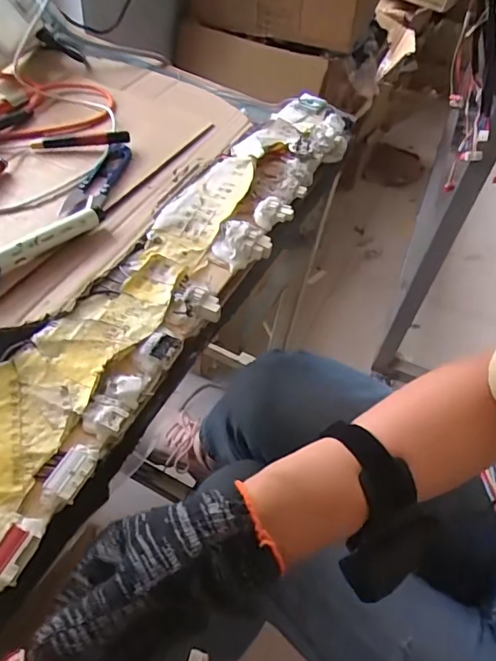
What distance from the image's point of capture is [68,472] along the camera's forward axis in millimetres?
292

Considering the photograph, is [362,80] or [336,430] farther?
[362,80]

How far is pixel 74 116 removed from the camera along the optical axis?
21.87 inches

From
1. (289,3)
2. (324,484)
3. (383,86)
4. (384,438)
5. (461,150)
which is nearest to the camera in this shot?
(324,484)

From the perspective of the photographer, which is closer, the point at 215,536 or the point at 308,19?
the point at 215,536

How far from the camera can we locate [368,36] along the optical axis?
4.121 ft

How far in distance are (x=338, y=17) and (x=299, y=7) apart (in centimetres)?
10.2

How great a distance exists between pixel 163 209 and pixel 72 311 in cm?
13.4

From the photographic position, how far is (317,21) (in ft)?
3.86

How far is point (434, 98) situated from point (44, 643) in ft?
7.18

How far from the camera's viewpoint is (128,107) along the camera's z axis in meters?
0.56

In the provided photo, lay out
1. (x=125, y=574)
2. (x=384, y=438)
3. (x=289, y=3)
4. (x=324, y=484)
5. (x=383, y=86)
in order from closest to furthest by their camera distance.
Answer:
(x=125, y=574), (x=324, y=484), (x=384, y=438), (x=289, y=3), (x=383, y=86)

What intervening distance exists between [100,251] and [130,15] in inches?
55.54

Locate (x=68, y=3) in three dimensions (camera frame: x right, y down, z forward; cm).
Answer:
(-36.4, -66.4, 100.3)

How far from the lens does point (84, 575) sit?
275 millimetres

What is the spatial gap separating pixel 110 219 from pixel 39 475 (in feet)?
0.77

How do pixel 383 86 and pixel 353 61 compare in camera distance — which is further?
pixel 383 86

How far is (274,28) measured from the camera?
123.3 centimetres

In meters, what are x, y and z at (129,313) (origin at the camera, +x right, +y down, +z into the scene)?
(-0.089, -0.013, 0.373)

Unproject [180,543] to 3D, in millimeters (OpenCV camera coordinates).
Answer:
(-35, 111, 258)

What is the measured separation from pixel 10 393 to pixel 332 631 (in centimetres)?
31.3

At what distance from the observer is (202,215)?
0.45 metres

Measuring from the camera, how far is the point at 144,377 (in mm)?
342
